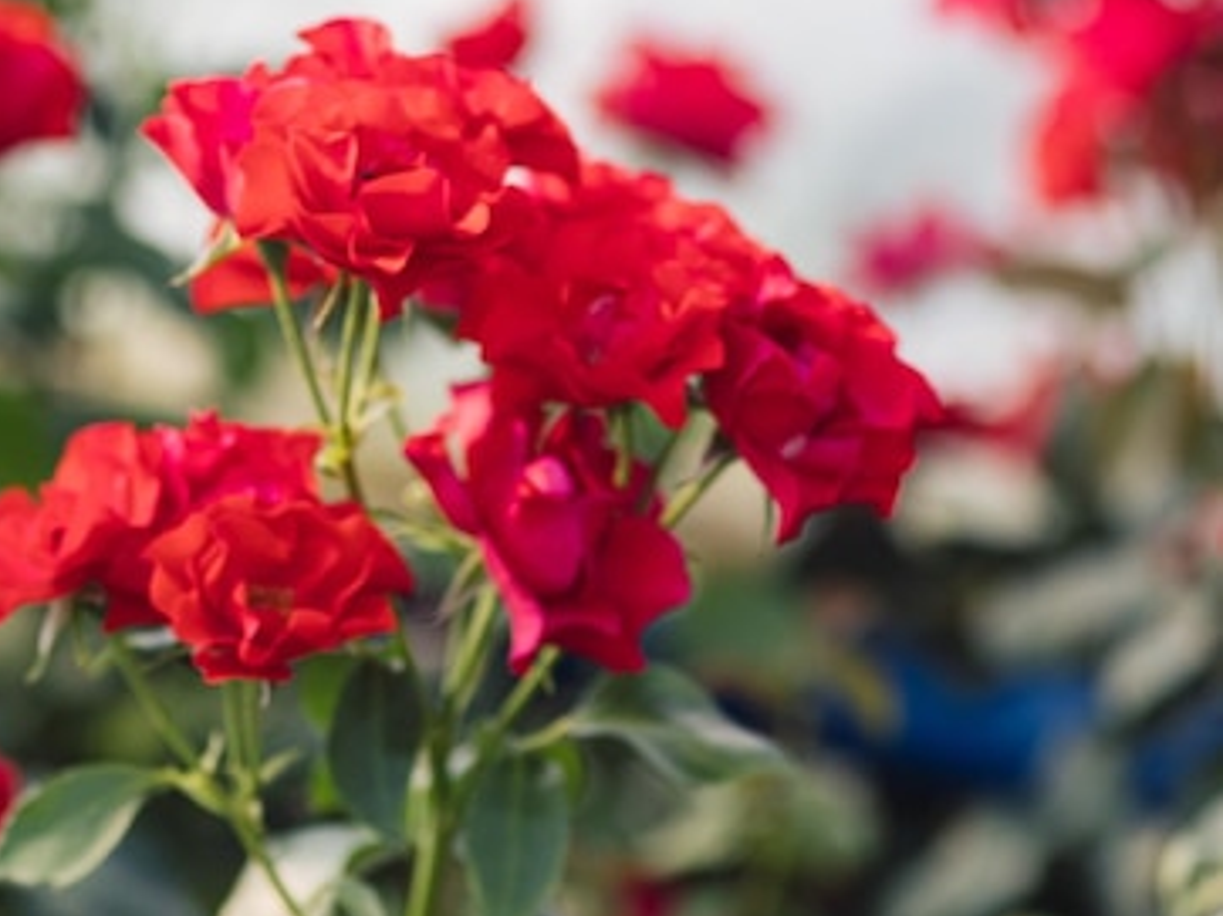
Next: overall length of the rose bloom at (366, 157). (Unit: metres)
That's around 0.070 metres.
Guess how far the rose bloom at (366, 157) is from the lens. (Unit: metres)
Close to 0.757 metres.
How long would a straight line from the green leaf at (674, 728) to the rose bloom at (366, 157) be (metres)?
About 0.139 metres apart.
